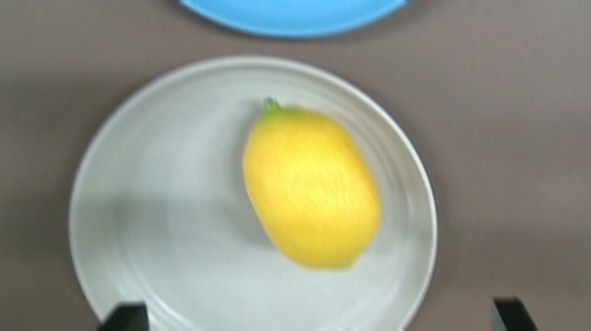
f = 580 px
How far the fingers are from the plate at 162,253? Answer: about 19.9 cm
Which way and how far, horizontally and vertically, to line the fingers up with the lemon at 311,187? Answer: left by 1.1 cm, up by 0.6 cm
